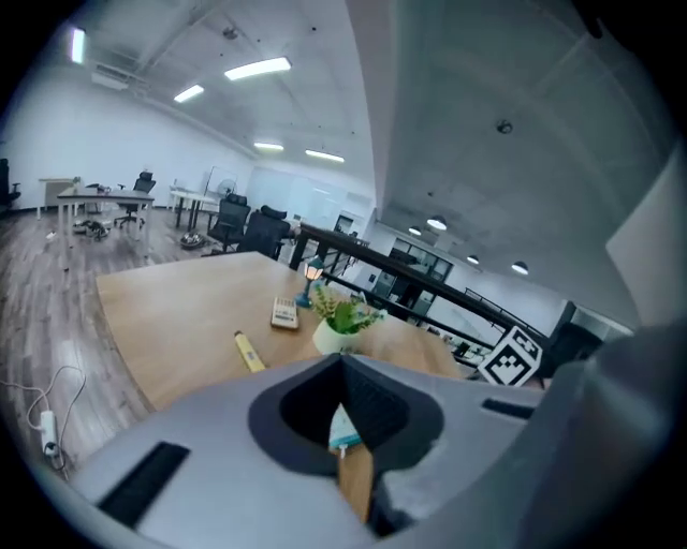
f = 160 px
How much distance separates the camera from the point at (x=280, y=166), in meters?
4.365 meters
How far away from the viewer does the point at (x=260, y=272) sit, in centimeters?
69.3 centimeters
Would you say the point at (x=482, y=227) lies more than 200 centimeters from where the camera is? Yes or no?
Yes
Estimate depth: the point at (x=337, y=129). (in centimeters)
273.1 centimeters
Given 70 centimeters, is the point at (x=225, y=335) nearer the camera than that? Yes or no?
Yes
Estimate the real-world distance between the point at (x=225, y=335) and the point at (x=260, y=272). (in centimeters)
42.3 centimeters
